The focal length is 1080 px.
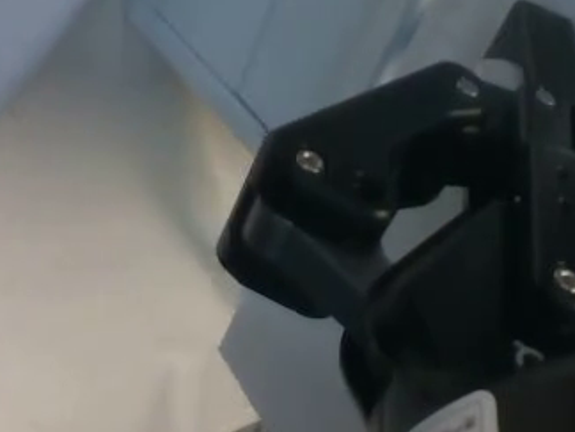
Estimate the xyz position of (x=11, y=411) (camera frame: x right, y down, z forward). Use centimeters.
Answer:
(-19.5, 13.9, 79.3)

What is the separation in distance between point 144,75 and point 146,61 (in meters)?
0.01

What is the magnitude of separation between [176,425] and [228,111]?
47.5cm

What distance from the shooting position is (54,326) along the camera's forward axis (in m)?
0.75

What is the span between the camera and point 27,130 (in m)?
0.60

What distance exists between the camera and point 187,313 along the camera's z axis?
2.788 ft

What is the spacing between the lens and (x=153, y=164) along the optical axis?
691 mm

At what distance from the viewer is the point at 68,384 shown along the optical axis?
815mm

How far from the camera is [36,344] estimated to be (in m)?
0.75

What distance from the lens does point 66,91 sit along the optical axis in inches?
23.61

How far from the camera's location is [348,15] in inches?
18.18

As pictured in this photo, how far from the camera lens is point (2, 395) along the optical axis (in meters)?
0.77

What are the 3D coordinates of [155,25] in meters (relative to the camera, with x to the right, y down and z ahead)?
(-0.068, -0.099, 0.572)

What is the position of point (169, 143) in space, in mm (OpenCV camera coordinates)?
(-74, -46, 686)
